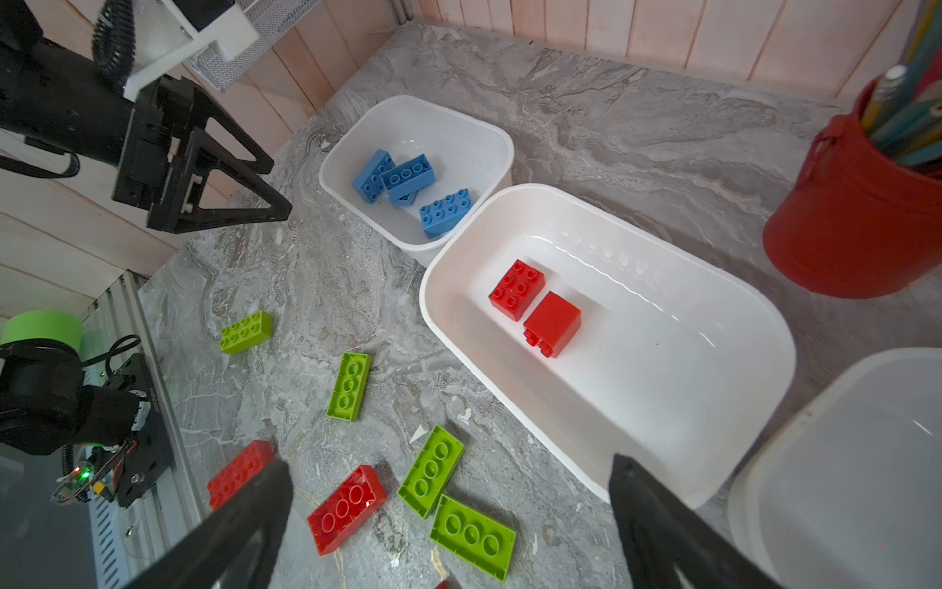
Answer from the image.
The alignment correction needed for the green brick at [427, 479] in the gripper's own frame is 2.5 centimeters left and 17.8 centimeters down.
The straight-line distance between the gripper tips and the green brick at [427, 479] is 22.0 centimeters.
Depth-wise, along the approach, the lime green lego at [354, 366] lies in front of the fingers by 22.6 centimeters.
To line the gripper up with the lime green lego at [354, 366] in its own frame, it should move 11.1 centimeters left and 14.4 centimeters down.
